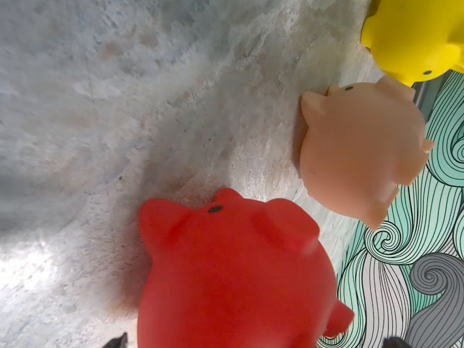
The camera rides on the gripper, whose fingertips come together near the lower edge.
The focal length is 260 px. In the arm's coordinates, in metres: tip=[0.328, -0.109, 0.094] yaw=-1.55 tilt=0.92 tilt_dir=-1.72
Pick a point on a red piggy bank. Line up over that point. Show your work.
Red piggy bank: pixel (240, 305)
Spot straight below the gripper: (206, 307)
Error right in the image ≈ 0.008 m
Error up in the image ≈ 0.001 m
Image right, in the arm's axes = (cos(yaw), sin(yaw)) = (cos(-1.55), sin(-1.55)) = (0.021, -1.000)
Image up, in the arm's axes = (-sin(yaw), cos(yaw)) = (1.000, 0.021)
Move = error right × image right + error up × image up = 0.008 × (0.021, -1.000) + 0.001 × (1.000, 0.021) = (0.001, -0.008) m
Goal = tip + move = (0.328, -0.109) + (0.001, -0.008) = (0.329, -0.117) m
Length of the move = √(0.001² + (-0.008)²) = 0.008 m
Lined up before the move (within 0.02 m)? 0.008 < 0.02, so yes
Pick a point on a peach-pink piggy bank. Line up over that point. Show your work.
Peach-pink piggy bank: pixel (367, 148)
Spot straight below the gripper: (206, 307)
Error right in the image ≈ 0.168 m
Error up in the image ≈ 0.009 m
Image right, in the arm's axes = (cos(yaw), sin(yaw)) = (cos(-1.55), sin(-1.55)) = (0.021, -1.000)
Image up, in the arm's axes = (-sin(yaw), cos(yaw)) = (1.000, 0.021)
Move = error right × image right + error up × image up = 0.168 × (0.021, -1.000) + 0.009 × (1.000, 0.021) = (0.013, -0.168) m
Goal = tip + move = (0.328, -0.109) + (0.013, -0.168) = (0.341, -0.277) m
Length of the move = √(0.013² + (-0.168)²) = 0.169 m
Lined up before the move (within 0.02 m)? 0.169 ≥ 0.02, so no
